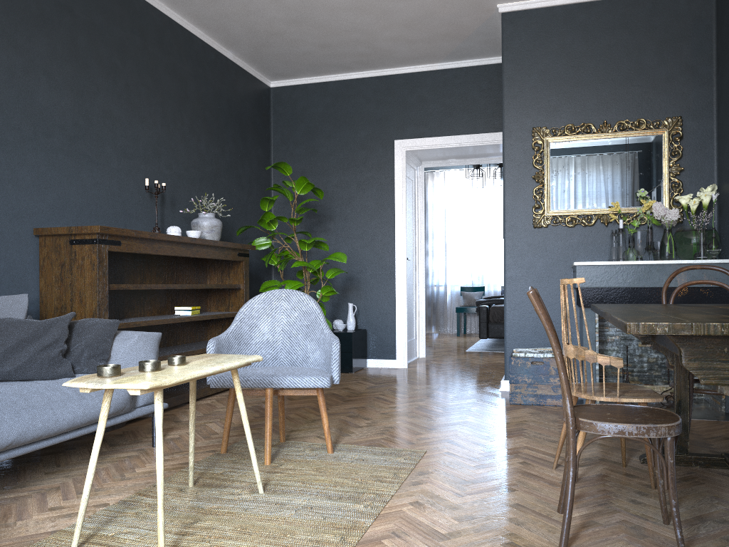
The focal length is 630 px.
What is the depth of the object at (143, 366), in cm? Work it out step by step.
Edge pixels: (96, 372), (185, 361)
Actual size ≈ 30.3 cm
Apparent size = sqrt((185 - 96)^2 + (372 - 361)^2) = 90 px
Depth = focal length * actual size / apparent size = 630 * 30.3 / 90 = 212.1 cm
